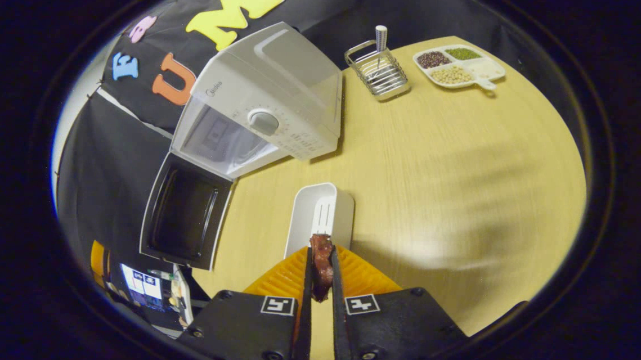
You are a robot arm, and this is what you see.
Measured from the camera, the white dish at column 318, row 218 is 24.5 cm away.
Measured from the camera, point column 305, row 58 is 26.0 cm away.
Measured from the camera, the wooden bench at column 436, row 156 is 19.6 cm away.
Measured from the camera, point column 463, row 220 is 14.3 cm away.
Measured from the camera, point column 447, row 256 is 13.7 cm away.
